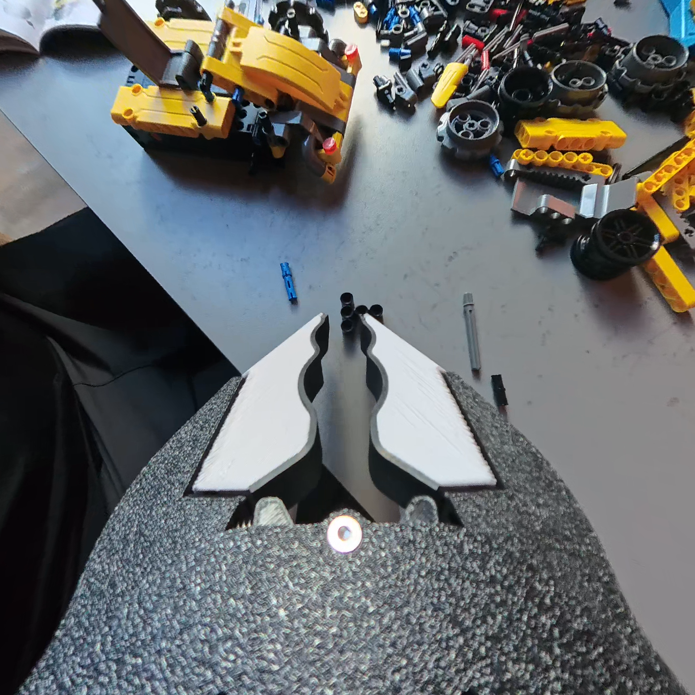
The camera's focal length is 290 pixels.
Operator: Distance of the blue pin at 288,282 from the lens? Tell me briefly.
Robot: The depth of the blue pin at 288,282 is 17.2 centimeters.
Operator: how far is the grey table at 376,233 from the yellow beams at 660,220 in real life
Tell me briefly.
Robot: Between the yellow beams at 660,220 and the grey table at 376,233, the distance is 15.6 centimeters.
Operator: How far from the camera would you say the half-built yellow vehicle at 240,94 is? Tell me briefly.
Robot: Measured from the camera, the half-built yellow vehicle at 240,94 is 15.6 centimeters away.
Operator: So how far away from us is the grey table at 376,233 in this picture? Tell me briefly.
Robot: The z-distance from the camera to the grey table at 376,233 is 18.1 centimeters.
